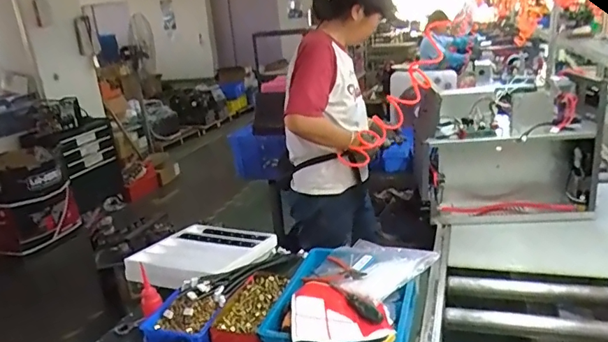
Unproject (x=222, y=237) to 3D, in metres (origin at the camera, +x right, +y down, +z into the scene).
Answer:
(-0.236, 0.192, 1.388)

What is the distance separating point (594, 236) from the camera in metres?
1.391

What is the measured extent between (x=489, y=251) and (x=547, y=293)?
0.231 m

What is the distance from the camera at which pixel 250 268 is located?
119.2cm

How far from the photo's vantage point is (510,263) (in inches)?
54.20

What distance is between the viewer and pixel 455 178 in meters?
1.682

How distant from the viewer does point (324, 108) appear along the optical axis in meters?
1.529

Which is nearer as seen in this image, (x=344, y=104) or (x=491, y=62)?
(x=344, y=104)

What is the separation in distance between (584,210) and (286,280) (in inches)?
39.09

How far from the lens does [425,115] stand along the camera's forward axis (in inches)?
60.37

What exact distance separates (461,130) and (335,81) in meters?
0.429

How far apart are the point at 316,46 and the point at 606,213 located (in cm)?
103.8

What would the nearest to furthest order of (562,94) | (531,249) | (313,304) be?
1. (313,304)
2. (531,249)
3. (562,94)

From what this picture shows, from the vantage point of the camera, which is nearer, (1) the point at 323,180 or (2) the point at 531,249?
(2) the point at 531,249

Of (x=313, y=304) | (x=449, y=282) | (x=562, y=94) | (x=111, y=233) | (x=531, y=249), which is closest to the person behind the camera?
(x=313, y=304)

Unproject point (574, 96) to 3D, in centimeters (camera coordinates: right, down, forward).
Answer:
(86.3, -23.9, 153.5)

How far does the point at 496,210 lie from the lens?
1.592 m

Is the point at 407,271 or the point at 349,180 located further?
the point at 349,180

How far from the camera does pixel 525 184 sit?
1.706m

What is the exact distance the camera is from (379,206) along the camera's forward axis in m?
2.429

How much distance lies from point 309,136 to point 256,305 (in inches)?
24.82

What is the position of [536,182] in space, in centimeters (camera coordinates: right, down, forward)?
(82.3, 4.0, 169.8)

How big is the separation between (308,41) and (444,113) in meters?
0.514
